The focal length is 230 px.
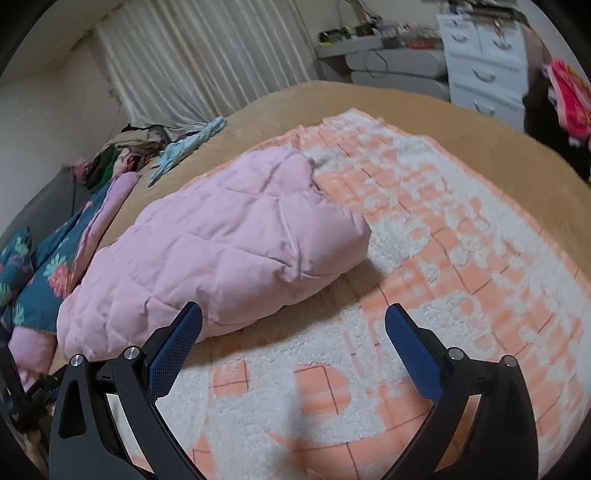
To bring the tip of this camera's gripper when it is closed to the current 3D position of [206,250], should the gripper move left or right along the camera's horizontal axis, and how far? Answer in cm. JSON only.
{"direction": "left", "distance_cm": 8.5}

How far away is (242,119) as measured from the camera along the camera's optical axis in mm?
1025

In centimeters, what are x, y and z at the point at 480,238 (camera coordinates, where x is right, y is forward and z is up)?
(20.1, 18.4, 0.4)

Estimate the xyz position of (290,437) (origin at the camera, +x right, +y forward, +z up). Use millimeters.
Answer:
(-3, 140, -166)

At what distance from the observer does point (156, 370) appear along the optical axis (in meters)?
0.06

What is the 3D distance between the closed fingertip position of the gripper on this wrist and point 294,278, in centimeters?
5.3

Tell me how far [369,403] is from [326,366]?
0.05 m

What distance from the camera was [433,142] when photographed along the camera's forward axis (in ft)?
1.02

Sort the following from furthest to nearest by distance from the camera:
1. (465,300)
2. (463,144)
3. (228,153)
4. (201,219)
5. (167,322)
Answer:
(228,153) → (463,144) → (201,219) → (167,322) → (465,300)

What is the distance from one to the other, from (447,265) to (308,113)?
67.2 cm

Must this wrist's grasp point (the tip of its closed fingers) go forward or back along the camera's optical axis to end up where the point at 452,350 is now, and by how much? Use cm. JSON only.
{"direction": "back", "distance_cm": 6.6}

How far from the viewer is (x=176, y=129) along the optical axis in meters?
2.14

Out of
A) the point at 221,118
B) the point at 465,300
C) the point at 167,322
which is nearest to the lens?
the point at 465,300

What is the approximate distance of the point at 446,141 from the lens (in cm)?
31.0

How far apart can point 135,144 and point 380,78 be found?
2261 millimetres

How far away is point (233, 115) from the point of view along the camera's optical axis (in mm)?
1275

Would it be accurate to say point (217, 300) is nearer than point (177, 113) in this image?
Yes

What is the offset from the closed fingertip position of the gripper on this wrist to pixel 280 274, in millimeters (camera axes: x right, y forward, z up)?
(-12, 52, 11)

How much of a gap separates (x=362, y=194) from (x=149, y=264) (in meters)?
0.29

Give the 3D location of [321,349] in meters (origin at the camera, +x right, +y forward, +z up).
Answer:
(0.026, 0.194, -0.099)

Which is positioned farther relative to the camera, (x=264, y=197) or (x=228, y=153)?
(x=228, y=153)

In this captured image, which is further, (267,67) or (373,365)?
(267,67)

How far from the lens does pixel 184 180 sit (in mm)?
699

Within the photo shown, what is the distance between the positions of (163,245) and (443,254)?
30.0cm

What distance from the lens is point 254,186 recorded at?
25.8 cm

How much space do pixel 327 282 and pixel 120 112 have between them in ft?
9.96

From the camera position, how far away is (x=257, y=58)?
1.89m
